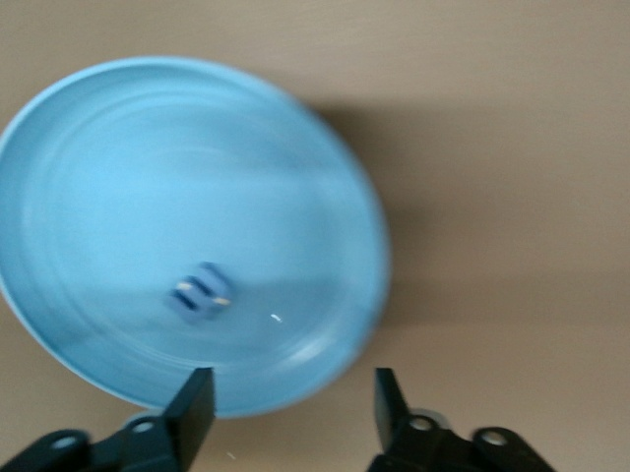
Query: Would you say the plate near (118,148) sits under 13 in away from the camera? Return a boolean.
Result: true
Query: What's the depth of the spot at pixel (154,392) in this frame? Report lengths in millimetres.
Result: It's about 232 mm away.
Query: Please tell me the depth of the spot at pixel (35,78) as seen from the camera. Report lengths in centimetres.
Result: 18.0 cm or so.
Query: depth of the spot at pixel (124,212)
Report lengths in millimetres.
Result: The spot at pixel (124,212) sits about 198 mm away.
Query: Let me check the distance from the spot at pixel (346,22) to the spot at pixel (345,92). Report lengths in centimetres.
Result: ~3.0 cm
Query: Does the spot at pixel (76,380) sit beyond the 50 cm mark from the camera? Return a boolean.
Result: false
